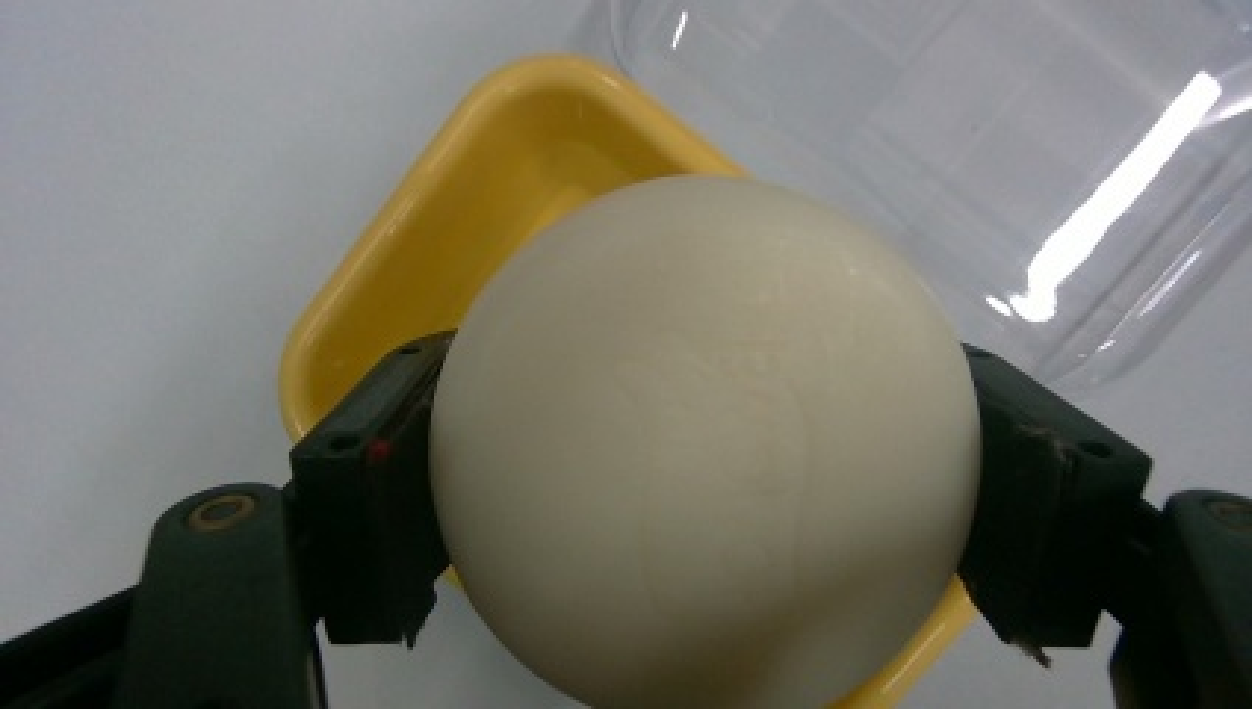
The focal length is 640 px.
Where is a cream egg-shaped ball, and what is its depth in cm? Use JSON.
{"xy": [707, 423], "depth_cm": 6.7}
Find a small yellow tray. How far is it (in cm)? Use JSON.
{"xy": [553, 134], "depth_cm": 12.8}
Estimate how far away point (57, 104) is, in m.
0.163
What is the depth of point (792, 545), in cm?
6.8
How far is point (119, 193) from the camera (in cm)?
16.3
